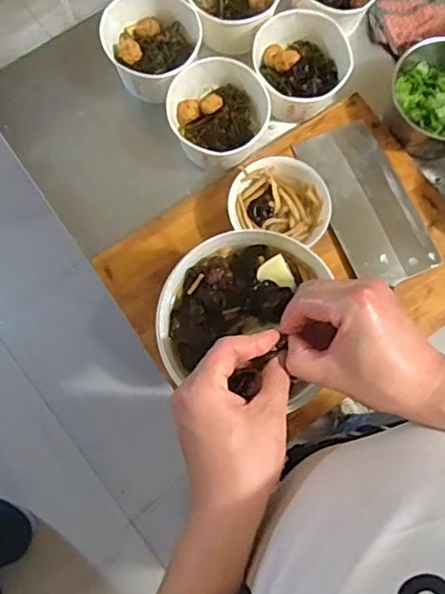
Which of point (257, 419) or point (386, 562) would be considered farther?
point (257, 419)

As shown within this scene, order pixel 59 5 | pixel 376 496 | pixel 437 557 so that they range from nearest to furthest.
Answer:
pixel 437 557 → pixel 376 496 → pixel 59 5

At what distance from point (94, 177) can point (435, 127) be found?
1.410 feet

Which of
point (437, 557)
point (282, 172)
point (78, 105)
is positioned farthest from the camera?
point (78, 105)

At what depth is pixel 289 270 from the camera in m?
0.545

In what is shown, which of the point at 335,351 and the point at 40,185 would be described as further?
the point at 40,185

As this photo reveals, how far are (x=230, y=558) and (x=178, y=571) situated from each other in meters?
0.035

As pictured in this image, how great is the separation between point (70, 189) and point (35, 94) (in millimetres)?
133

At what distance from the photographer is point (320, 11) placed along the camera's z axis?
0.666 meters

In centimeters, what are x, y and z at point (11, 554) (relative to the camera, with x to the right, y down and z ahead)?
(-48.6, 59.4, 135.0)

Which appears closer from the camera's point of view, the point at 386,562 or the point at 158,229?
the point at 386,562

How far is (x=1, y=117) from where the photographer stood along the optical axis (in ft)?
2.356

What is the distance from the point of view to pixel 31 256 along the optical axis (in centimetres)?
145.8

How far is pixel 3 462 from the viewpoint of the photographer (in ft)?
4.793

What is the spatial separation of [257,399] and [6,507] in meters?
1.122

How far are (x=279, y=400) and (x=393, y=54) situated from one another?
537 millimetres

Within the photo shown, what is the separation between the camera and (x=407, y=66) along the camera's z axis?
0.682 metres

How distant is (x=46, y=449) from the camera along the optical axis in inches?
57.19

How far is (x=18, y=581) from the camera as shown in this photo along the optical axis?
1394mm

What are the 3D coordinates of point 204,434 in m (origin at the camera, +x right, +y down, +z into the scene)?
(-0.012, 0.096, 0.402)

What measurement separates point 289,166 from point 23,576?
124.2 centimetres

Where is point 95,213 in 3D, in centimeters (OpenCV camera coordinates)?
(-15.9, -10.5, 70.7)

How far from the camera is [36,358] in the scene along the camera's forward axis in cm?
145.9
